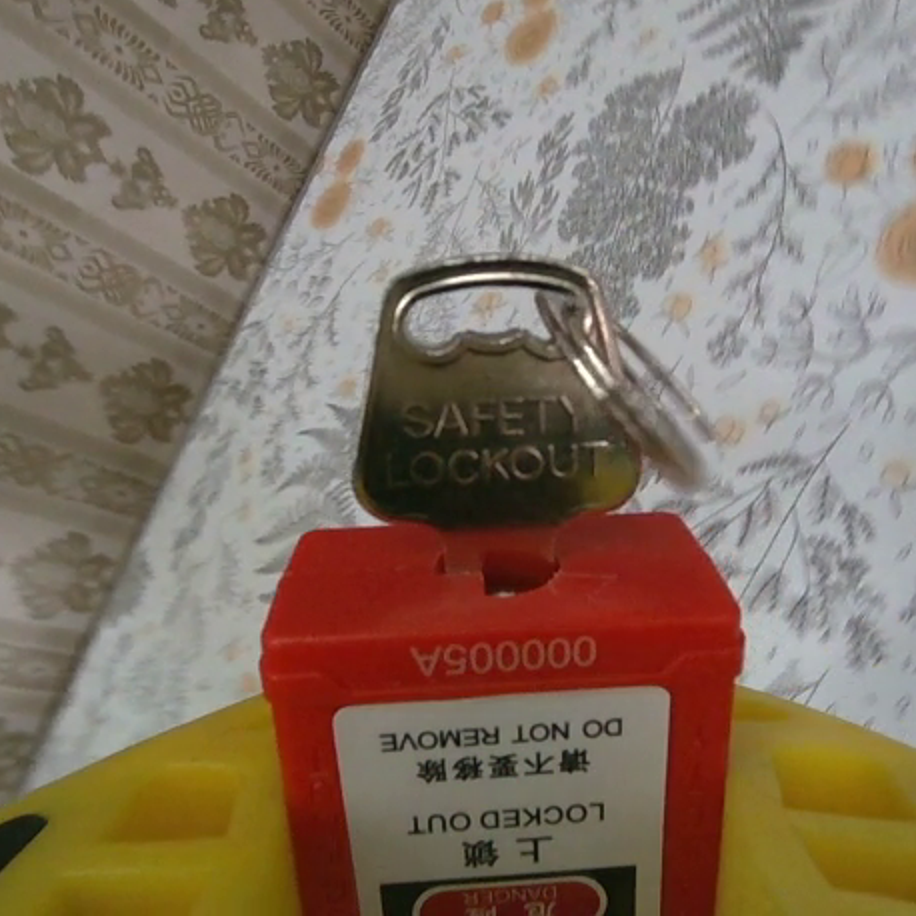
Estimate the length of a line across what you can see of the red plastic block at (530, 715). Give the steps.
Actual size ≈ 3.7 cm
Endpoints: (275, 715), (731, 715)
Size in the image = 731 - 275 = 456 px
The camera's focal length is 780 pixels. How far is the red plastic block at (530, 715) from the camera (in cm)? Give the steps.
Depth = focal length · actual size / size in the image = 780 · 3.7 / 456 = 6.3 cm
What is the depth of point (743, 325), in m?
0.338
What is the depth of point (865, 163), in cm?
33.0
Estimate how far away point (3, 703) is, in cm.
56.1
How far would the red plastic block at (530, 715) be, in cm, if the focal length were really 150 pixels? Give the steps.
Depth = focal length · actual size / size in the image = 150 · 3.7 / 456 = 1.2 cm
